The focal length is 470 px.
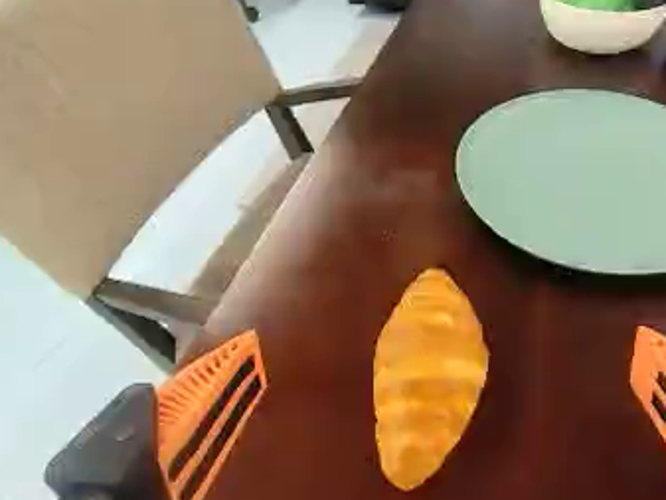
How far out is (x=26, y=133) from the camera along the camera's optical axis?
1.770ft

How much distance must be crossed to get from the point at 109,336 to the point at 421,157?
1.17 meters

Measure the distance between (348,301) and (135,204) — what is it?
0.40 metres

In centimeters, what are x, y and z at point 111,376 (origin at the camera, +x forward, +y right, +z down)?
(128.8, -51.8, 30.6)

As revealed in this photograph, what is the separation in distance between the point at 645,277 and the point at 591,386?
0.339 ft

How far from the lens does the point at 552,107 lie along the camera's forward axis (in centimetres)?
44.9

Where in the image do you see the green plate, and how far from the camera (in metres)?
(605, 182), 0.372 metres

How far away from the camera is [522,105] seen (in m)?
0.46

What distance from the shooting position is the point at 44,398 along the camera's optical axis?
50.78 inches

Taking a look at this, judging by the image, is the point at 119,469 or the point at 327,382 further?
the point at 327,382

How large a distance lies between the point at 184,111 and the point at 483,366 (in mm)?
570

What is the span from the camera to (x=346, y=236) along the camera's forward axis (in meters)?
0.39

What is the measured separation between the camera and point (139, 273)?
152.0 cm

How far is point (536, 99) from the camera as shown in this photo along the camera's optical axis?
1.502 ft

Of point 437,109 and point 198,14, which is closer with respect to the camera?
point 437,109

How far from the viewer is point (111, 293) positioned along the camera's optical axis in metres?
0.64

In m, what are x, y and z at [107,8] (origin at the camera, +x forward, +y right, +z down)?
(0.582, -0.240, -0.265)

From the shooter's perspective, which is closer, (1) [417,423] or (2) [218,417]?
(2) [218,417]
